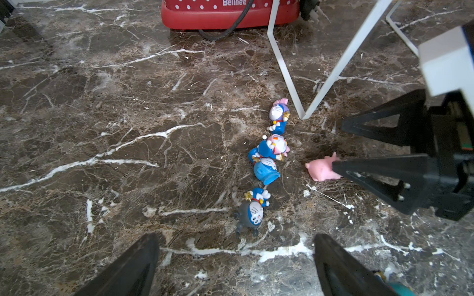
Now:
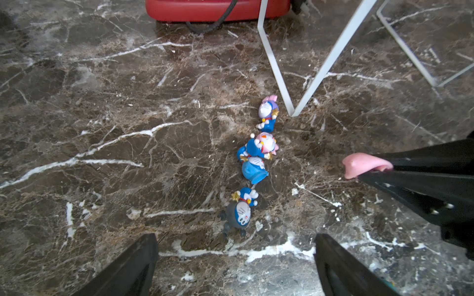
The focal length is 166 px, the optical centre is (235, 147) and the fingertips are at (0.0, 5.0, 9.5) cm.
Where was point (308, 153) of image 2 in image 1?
[319, 155]
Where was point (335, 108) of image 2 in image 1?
[345, 111]
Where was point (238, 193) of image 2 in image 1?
[251, 193]
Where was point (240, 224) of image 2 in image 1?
[253, 223]
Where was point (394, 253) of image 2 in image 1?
[411, 258]
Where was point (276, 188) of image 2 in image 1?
[288, 189]
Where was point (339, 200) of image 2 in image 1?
[351, 202]
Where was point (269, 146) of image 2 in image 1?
[281, 148]
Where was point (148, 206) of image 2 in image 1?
[163, 204]
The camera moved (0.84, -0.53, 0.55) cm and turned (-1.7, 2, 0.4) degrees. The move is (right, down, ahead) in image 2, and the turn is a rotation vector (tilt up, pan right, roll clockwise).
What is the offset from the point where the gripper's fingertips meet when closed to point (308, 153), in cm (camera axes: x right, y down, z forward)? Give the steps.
In image 1: (319, 155)
Lens distortion: small
Corrected for the turn = (319, 155) rotated by (1.7, -2, -0.4) degrees = (312, 149)
Shift in x = 312 - 308 = 4 px, too small to triangulate
Estimated depth ≈ 24.1 cm
Right of the camera ≈ 10.7 cm
Down from the camera ≈ 0.7 cm
Offset = (right, down, depth) - fingertips = (10.7, 0.7, 24.1) - (0.0, 5.0, 9.5) = (10.7, -4.3, 14.6) cm
If I closed now, would that point be between the fingertips? no
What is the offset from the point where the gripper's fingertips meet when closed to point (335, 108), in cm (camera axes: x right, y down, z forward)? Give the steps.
In image 1: (345, 111)
Lens distortion: small
Corrected for the turn = (345, 111) rotated by (1.7, -2, -0.4) degrees = (337, 106)
Shift in x = 337 - 335 = 2 px, too small to triangulate
Estimated depth ≈ 27.3 cm
Right of the camera ≈ 16.5 cm
Down from the camera ≈ -6.1 cm
Offset = (right, down, depth) - fingertips = (16.5, -6.1, 27.3) - (0.0, 5.0, 9.5) = (16.5, -11.1, 17.8) cm
If I closed now, would that point be between the fingertips? no
